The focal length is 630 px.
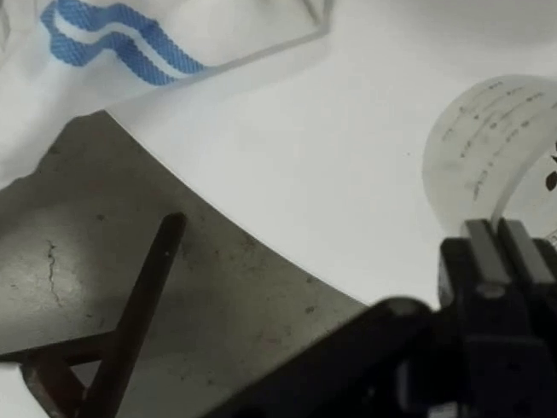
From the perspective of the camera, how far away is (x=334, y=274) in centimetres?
34.3

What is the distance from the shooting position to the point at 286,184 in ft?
1.06

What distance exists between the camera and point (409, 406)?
0.12 m

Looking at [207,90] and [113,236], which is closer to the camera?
[207,90]

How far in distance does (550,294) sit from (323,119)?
19.6cm

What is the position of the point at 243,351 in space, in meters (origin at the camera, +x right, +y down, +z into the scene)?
(-0.068, 0.290, 1.312)

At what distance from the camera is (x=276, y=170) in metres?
0.32

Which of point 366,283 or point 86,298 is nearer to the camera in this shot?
point 366,283

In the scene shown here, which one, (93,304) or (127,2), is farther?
(93,304)

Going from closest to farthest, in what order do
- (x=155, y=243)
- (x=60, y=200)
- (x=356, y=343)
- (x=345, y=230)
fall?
(x=356, y=343) < (x=345, y=230) < (x=155, y=243) < (x=60, y=200)

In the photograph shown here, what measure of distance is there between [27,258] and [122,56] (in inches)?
44.46

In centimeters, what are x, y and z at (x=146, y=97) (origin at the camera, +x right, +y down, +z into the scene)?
(-6.2, -5.4, 31.4)

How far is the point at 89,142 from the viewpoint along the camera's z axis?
3.850ft

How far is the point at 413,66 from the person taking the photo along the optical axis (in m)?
0.29

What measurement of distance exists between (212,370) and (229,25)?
116.8 centimetres

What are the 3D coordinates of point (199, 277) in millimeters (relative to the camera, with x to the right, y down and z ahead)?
(-148, 132, 1245)

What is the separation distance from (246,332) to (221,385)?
15.3cm

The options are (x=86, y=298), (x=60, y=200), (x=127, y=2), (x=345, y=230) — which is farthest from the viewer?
(x=86, y=298)

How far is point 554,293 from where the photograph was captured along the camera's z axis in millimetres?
122

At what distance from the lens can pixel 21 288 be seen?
1.34 metres

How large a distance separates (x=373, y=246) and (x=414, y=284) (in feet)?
0.11

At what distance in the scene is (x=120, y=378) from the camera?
84.3cm

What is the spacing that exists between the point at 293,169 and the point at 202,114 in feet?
0.17
